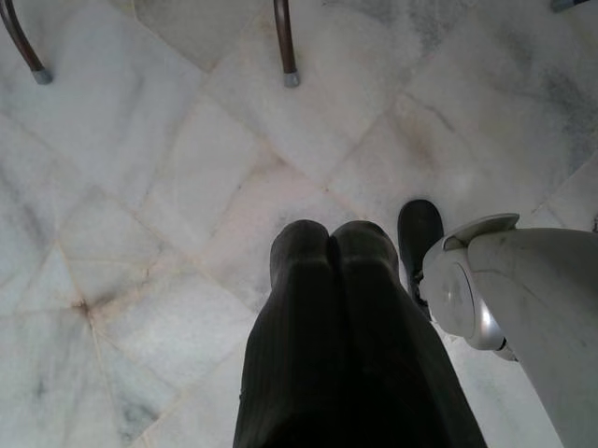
Q1. The point at 102,300 from the white marble floor at 141,233, distance?
A1. roughly 15.3 centimetres

Q2. If I'm looking through this camera, how far away is the white marble floor at 141,233?
A2. Somewhere near 68.4 centimetres.

Q3. What is the depth value of the point at 102,300?
A3. That's 71.0 centimetres.

Q4. Compute the depth of the point at 247,311 in camera coordinates.
A4. 67.0 centimetres, roughly.

Q5. distance camera the point at 137,91
A5. Estimated at 66.4 centimetres.

Q6. Which is nearest the camera out of the point at 169,200 and the point at 548,276?
A6. The nearer one is the point at 548,276.

Q7. Find the distance between the point at 548,276 and the point at 169,200.
A7. 60.6 centimetres

